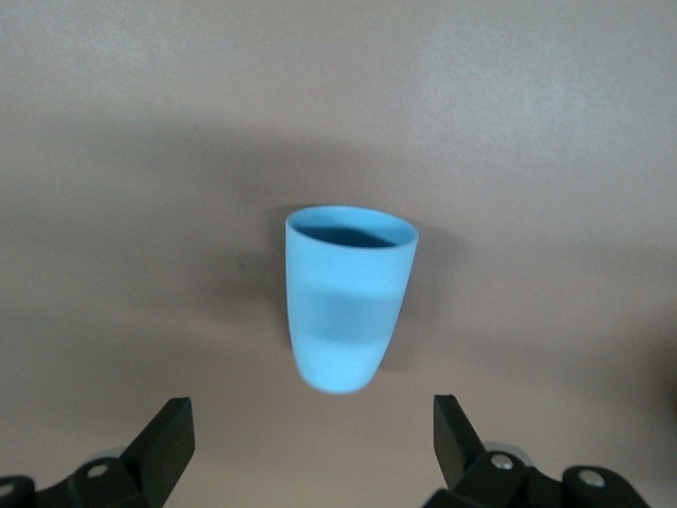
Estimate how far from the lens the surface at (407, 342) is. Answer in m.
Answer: Estimated at 0.294 metres.
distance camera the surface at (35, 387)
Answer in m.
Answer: 0.343 metres from the camera.
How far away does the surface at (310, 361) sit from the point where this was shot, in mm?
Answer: I'd estimate 243 millimetres.
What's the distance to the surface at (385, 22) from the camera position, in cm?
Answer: Roughly 23.2 centimetres.
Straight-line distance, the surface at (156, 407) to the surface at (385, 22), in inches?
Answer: About 13.1 inches, straight-line.
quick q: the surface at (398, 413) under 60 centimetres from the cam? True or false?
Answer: True.
